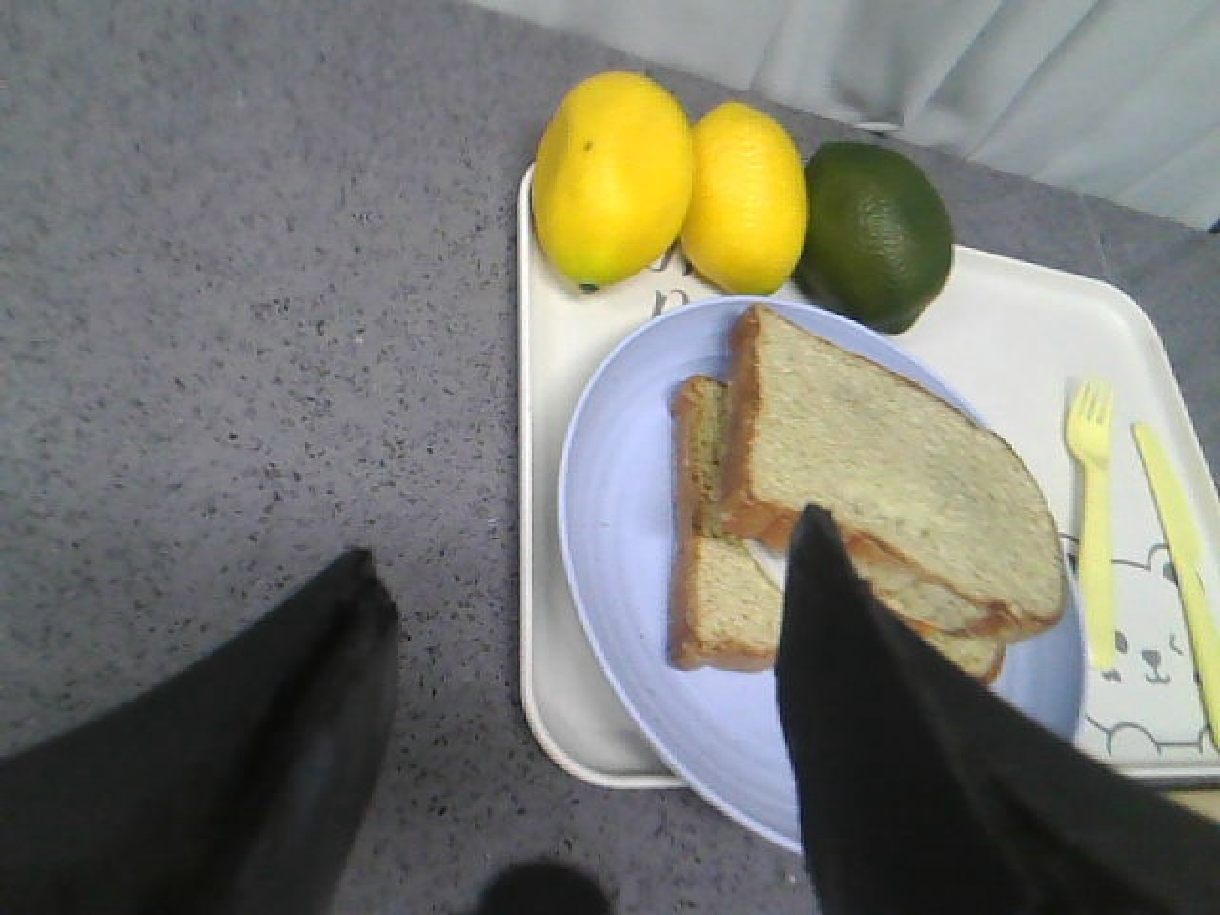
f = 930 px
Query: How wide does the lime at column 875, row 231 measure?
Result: 6.5 centimetres
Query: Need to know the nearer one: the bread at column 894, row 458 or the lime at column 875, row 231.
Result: the bread
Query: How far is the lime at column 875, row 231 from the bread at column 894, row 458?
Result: 11.0 centimetres
